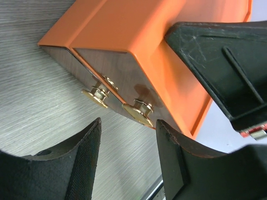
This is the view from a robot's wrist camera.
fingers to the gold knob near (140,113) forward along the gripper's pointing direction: 0.8 centimeters.
